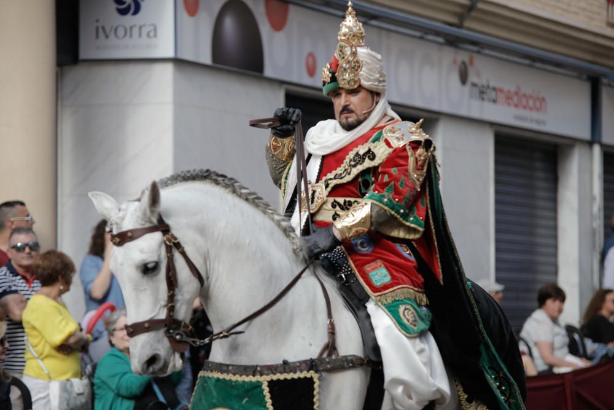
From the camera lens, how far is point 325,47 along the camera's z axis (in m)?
21.9

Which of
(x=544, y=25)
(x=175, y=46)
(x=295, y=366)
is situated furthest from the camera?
(x=544, y=25)

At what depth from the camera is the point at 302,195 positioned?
956 centimetres

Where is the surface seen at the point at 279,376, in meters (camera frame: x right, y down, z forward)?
(-0.12, 0.74, 8.40)

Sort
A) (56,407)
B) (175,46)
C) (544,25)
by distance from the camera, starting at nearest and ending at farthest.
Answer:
(56,407)
(175,46)
(544,25)

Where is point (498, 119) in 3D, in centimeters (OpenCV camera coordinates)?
(266, -118, 2696)

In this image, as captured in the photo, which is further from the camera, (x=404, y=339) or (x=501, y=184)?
(x=501, y=184)

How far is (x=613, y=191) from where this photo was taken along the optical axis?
32108mm

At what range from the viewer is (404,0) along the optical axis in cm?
2372

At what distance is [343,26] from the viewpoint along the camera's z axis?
32.3ft

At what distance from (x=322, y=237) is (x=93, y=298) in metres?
6.94

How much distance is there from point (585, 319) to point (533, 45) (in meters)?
6.50

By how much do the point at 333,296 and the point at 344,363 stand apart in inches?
16.1

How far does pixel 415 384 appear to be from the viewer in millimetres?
8838

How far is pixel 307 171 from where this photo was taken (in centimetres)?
987

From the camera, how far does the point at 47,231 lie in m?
16.9

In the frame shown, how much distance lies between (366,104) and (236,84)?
34.6 ft

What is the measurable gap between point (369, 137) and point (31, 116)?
7.95m

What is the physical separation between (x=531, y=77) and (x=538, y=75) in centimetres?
28

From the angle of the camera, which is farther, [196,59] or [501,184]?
[501,184]

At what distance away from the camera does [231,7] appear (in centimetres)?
1994

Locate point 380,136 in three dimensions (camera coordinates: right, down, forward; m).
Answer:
(0.36, -0.33, 9.45)

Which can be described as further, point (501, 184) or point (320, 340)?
point (501, 184)
